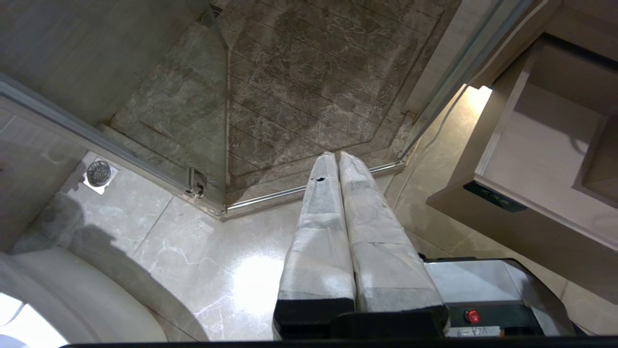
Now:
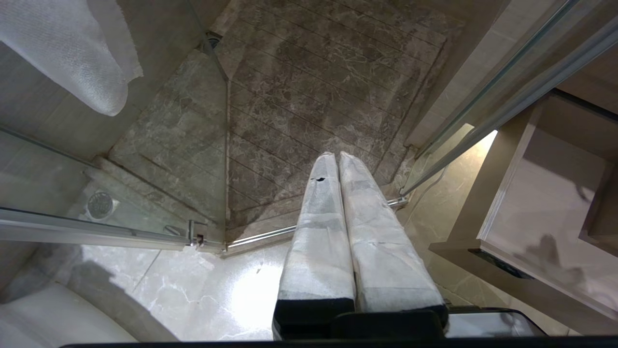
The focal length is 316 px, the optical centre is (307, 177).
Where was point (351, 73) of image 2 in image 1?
[349, 43]
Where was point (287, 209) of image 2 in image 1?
[286, 173]
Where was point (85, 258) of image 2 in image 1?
[86, 222]
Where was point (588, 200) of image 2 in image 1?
[582, 152]
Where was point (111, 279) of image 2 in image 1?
[112, 242]
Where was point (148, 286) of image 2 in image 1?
[149, 249]
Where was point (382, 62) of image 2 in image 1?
[380, 32]
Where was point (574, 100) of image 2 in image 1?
[568, 48]
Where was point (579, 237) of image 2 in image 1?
[573, 186]
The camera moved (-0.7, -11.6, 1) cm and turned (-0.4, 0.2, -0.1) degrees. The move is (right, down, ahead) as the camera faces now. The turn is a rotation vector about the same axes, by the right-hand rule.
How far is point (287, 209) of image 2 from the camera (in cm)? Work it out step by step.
Match in image 1: (286, 173)
Lens distortion: small
Corrected for the turn = (286, 173) rotated by (0.4, -0.2, 0.1) degrees = (285, 171)
Shift in y = 171 - 209 = -38 px
Pixels from centre = 171 - 177 = -6 px
Depth = (focal length * move down - pixels from centre * move ahead) / shift = (316 * (-11.6) - (-6) * 1) / (-38) = (-3665.6 - (-6)) / (-38) = -3659.6 / (-38) = 96.3 cm
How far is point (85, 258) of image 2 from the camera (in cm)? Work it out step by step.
Match in image 1: (86, 222)
Lens distortion: small
Corrected for the turn = (86, 222) rotated by (0.4, -0.2, 0.1) degrees = (84, 219)
Shift in y = 219 - 258 = -39 px
Pixels from centre = 219 - 177 = 42 px
Depth = (focal length * move down - pixels from centre * move ahead) / shift = (316 * (-11.6) - 42 * 1) / (-39) = (-3665.6 - 42) / (-39) = -3707.6 / (-39) = 95.1 cm
